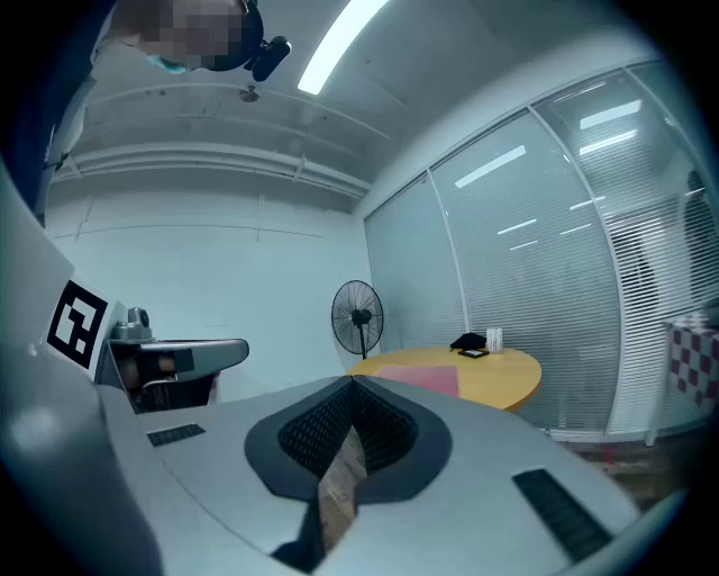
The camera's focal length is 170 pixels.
Point (226, 388) is how far from the camera? Reply in plain English.
Point (226, 388) sits about 114.7 centimetres away.
Find the depth of point (296, 365). Reply in plain English.
It's roughly 150.5 centimetres from the lens.
Tell me if point (481, 223) is farther away than point (430, 209).
no
